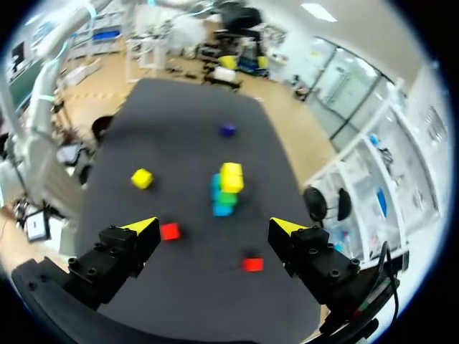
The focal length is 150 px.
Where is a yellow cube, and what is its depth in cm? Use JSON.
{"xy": [142, 178], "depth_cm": 31.5}
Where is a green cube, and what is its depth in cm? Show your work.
Position in the image: (226, 198)
Edges: (217, 198), (237, 200)
Size in the image = √((237 − 217)² + (200 − 198)²) = 20 px
Actual size ≈ 4.4 cm
Distance from the camera = focal length × actual size ÷ size in the image = 150 × 4.4 ÷ 20 = 33.0 cm
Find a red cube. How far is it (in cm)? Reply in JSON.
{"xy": [252, 264], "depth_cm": 28.4}
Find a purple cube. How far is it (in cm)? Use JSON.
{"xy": [226, 129], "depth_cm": 52.0}
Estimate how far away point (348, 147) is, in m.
1.053
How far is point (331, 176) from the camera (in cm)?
127.1
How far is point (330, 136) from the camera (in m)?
2.705
